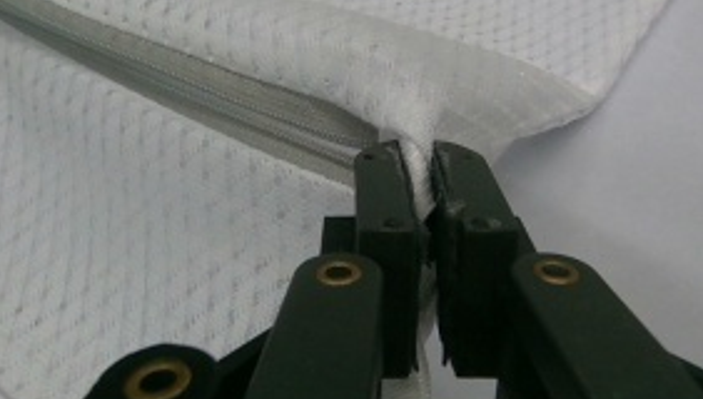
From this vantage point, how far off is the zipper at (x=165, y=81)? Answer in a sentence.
The camera is 17 centimeters from the zipper at (x=165, y=81).

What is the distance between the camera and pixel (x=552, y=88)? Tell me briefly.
16 centimeters from the camera.

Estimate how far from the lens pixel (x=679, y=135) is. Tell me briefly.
Roughly 16 centimeters from the viewpoint.

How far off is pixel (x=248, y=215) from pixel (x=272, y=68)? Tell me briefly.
Roughly 4 centimeters in a straight line.

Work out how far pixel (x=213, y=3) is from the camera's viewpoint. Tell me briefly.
About 16 centimeters from the camera.

